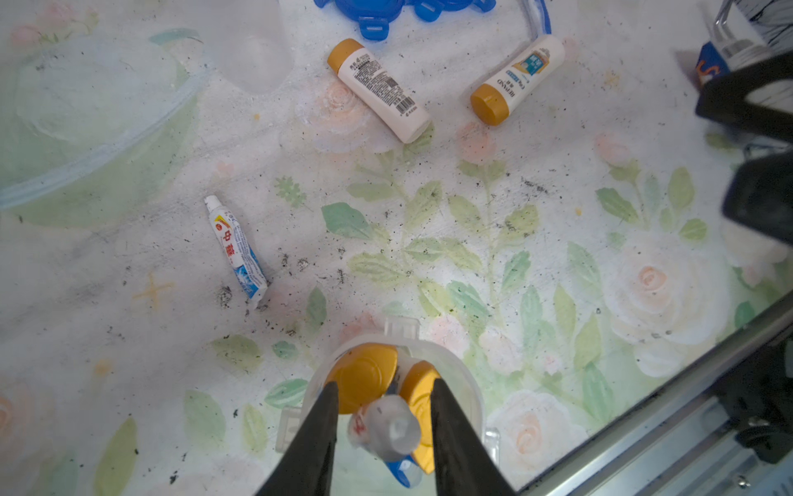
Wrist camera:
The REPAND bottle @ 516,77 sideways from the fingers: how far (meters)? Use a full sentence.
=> The TCP must translate sideways to align with the REPAND bottle @ 516,77, by 0.136 meters right.
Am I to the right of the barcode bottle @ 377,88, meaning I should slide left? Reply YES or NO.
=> YES
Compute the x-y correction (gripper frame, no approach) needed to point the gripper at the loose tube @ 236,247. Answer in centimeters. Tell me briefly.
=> You'd move 12.8 centimeters left and 2.3 centimeters down.
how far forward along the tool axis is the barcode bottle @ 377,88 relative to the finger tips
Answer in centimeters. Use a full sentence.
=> Only counting the approach direction, the barcode bottle @ 377,88 is forward of the fingertip plane by 24.5 centimeters.
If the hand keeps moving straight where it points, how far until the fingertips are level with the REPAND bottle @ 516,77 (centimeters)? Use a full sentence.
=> In the pointing direction, the distance still to close between the jaws and the REPAND bottle @ 516,77 is 27.1 centimeters.
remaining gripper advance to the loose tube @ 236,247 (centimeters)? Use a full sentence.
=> In the gripper's forward direction, the gap from the tips to the loose tube @ 236,247 measures 14.5 centimeters.
